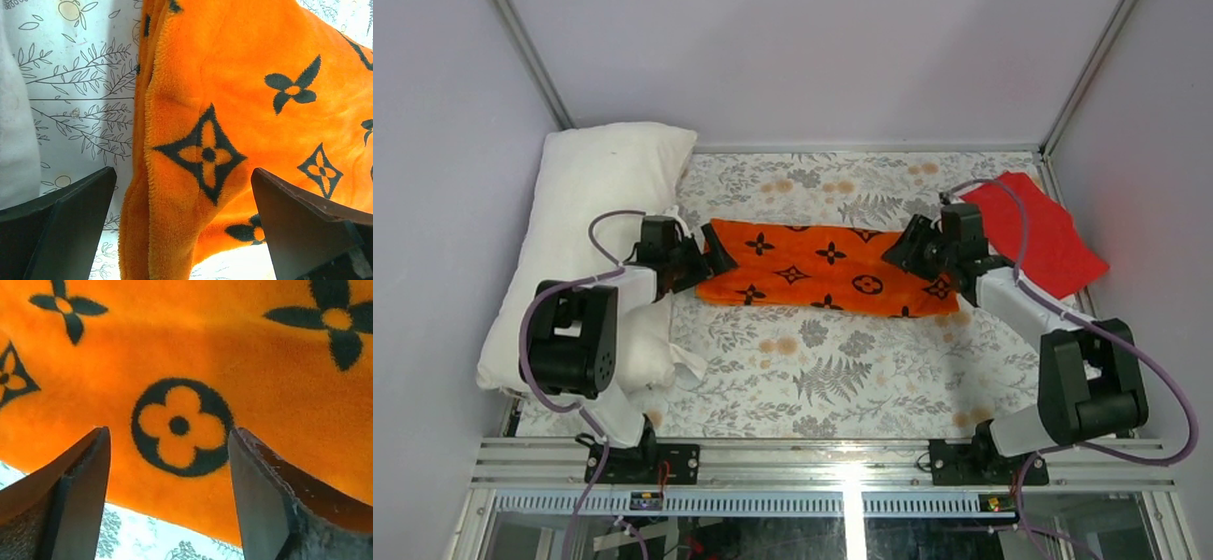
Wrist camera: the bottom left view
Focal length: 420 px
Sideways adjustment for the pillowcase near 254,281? right: 3.7 centimetres
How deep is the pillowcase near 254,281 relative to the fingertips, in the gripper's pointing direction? 6.8 centimetres
